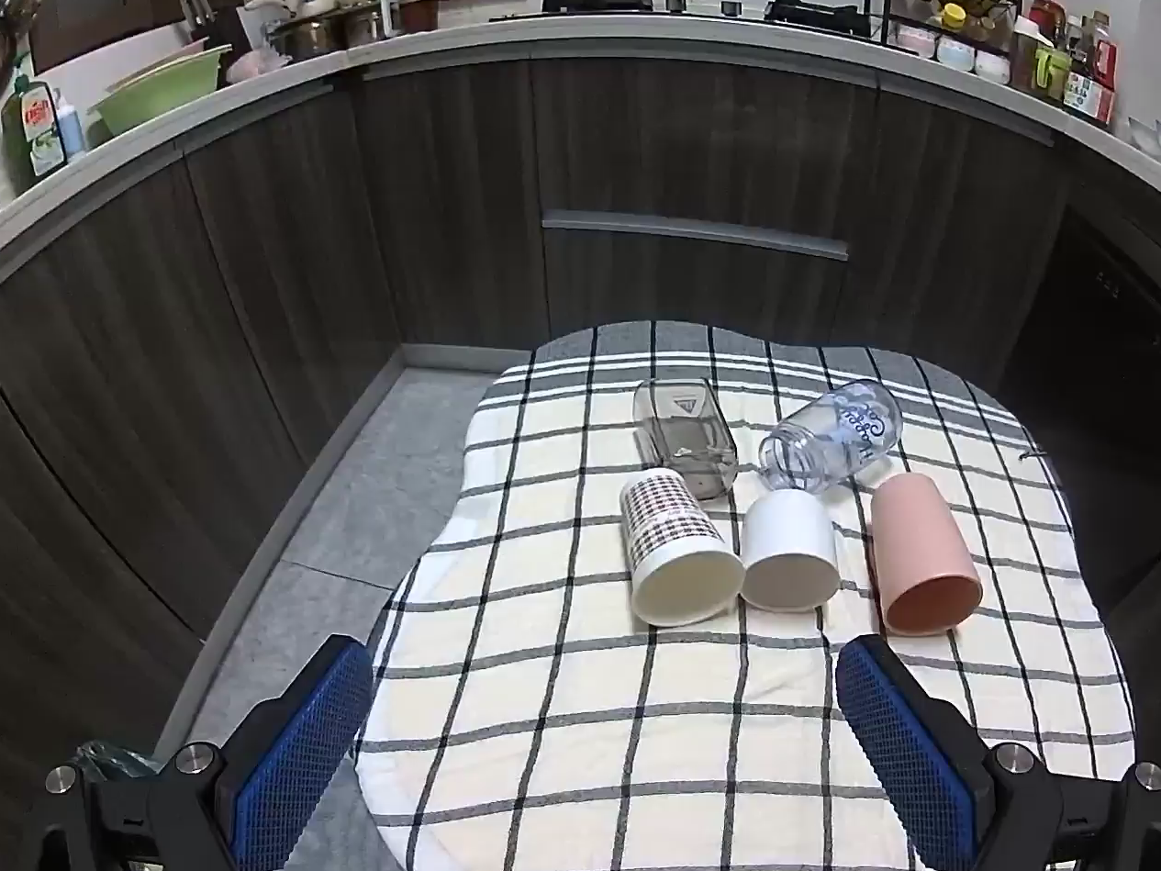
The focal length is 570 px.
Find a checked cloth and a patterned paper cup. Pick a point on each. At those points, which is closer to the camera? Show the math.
Checked cloth: pixel (612, 795), depth ≈ 29.1 cm
Patterned paper cup: pixel (684, 571), depth ≈ 33.4 cm
Depths: 29.1 < 33.4
Closer: checked cloth
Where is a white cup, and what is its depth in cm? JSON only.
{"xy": [791, 563], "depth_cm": 33.9}
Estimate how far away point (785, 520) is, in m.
0.354
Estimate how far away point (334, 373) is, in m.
1.062
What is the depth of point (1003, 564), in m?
0.389
